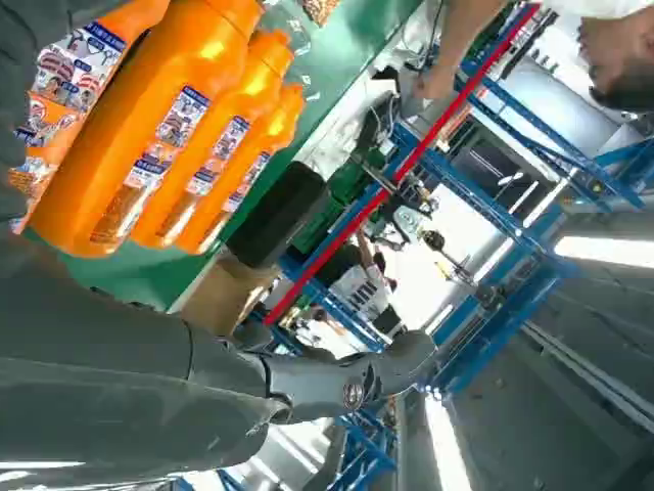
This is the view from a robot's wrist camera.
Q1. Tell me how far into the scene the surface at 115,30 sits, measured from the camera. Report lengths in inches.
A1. 10.1

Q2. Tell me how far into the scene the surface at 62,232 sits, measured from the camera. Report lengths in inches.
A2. 14.3

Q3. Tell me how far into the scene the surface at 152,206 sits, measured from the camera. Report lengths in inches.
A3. 18.5

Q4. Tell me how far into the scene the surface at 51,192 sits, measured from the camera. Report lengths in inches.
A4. 14.0

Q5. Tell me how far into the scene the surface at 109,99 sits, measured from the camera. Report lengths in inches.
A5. 13.7

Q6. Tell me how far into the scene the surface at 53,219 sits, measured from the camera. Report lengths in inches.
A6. 14.1

